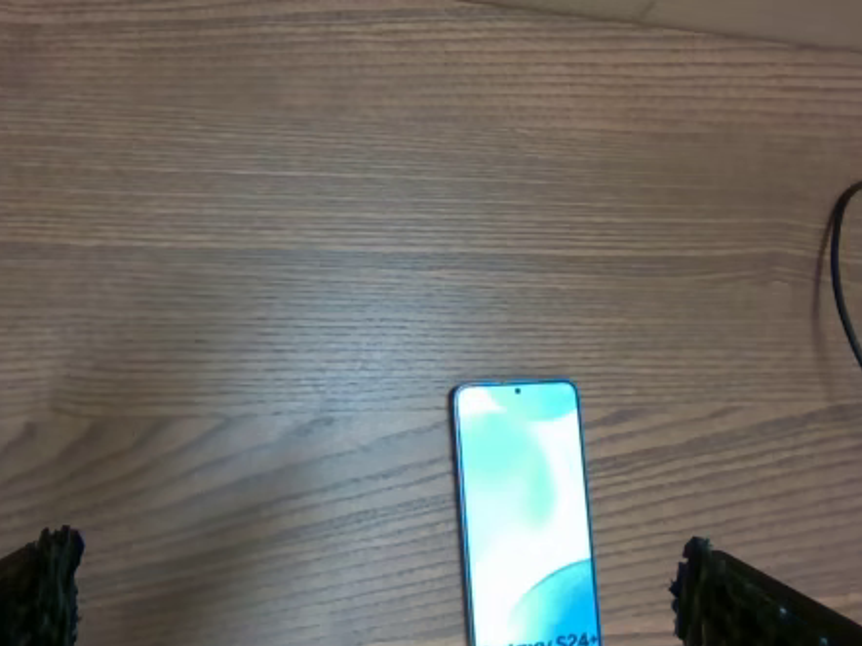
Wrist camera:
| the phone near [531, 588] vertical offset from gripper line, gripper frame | Down by 19.4 cm |
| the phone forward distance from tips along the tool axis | 18.2 cm |
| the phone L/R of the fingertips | Right |
